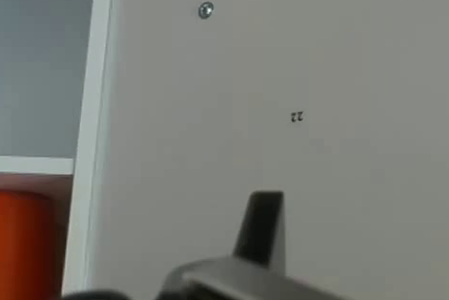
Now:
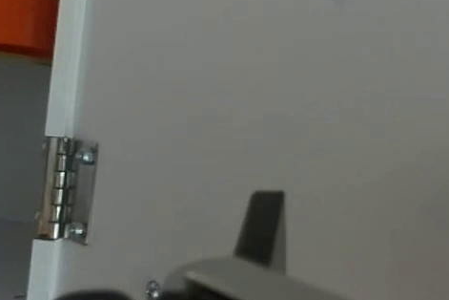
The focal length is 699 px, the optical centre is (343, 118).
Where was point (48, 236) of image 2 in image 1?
out of view
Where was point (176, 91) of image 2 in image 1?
out of view
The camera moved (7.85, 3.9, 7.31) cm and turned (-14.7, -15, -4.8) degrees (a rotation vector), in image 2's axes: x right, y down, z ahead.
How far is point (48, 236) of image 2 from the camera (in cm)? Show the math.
Same point in image 1: out of view, so can't triangulate
Depth ≈ 30.2 cm
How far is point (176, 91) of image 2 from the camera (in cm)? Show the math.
Same point in image 1: out of view, so can't triangulate
Depth ≈ 28.0 cm
